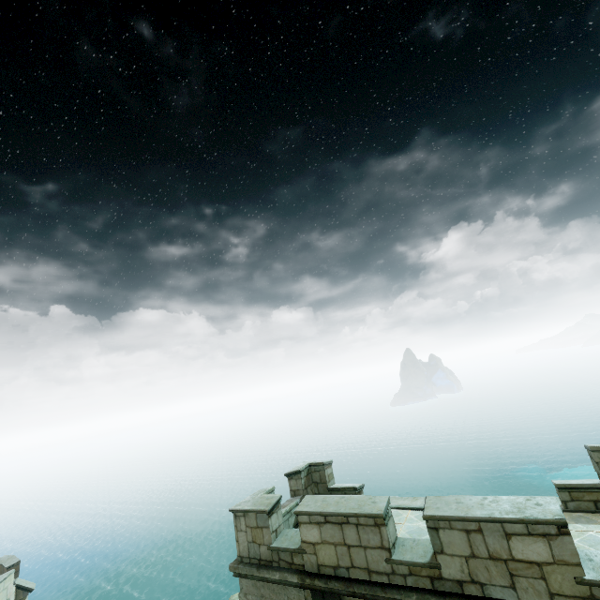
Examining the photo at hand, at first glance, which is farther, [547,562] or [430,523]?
[430,523]

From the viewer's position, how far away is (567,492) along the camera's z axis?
7.30 metres

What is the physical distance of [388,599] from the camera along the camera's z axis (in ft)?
19.3

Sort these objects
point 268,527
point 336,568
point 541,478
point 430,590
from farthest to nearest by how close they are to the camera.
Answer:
point 541,478, point 268,527, point 336,568, point 430,590

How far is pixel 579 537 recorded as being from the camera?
6242 mm

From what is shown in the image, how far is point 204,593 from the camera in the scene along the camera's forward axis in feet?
174

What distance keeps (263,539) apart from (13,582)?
22.4 m

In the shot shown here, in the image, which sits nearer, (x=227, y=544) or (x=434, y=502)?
(x=434, y=502)

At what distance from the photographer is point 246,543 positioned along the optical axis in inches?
308

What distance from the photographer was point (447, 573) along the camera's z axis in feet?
18.1

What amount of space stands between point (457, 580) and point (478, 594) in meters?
0.34

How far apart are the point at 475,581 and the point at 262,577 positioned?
191 inches

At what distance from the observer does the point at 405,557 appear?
5.93 metres

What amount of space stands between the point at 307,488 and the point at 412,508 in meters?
3.39

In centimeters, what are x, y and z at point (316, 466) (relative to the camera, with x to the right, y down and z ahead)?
(58, 590, 1064)

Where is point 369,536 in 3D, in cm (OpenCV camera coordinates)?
(146, 496, 628)

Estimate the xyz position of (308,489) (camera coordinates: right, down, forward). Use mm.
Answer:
(307, 6536, 10328)

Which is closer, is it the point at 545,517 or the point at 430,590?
the point at 545,517

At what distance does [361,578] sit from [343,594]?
533 millimetres

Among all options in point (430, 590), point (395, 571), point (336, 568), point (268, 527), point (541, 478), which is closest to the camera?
point (430, 590)

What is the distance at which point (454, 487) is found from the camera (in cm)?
7100

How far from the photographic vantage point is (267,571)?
23.7 ft

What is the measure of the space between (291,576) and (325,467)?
12.8 ft
